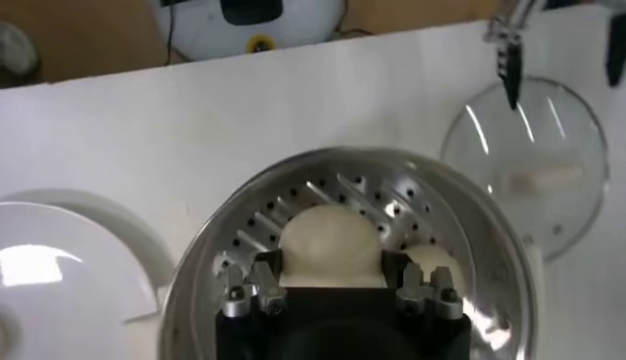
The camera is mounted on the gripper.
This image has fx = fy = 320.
Q1. Relative to the camera, is the point at (326, 156) nearer than the point at (215, 127)? (yes/no)
A1. yes

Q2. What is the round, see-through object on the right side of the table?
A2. It looks like a clear glass pot lid lying on the table.

Q3. Based on this photo, what's the distance between the point at (241, 112) and the perforated tray seen at (342, 192) in centimeters? Use a full sentence.
A3. The real-world distance between the point at (241, 112) and the perforated tray seen at (342, 192) is approximately 20.6 cm.

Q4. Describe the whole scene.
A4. A gripper reaches over a shiny metal steamer on a white table. There are pale, rounded buns in the steamer, with a white plate to the left and a clear glass lid to the right. Part of another robotic gripper shows at the top right, and a brown floor is visible beyond the table.

Q5. From where this photo was taken, how far away is the perforated tray seen at (342, 192) in centimeters? Use a full sentence.
A5. The perforated tray seen at (342, 192) sits 30.7 cm from the camera.

Q6. Depth check: is the point at (241, 112) in front of the point at (70, 55) from the camera's point of view? (yes/no)
A6. yes

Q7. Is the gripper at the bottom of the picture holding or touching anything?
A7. Yes, it appears to have a pale, rounded bun between its fingers.

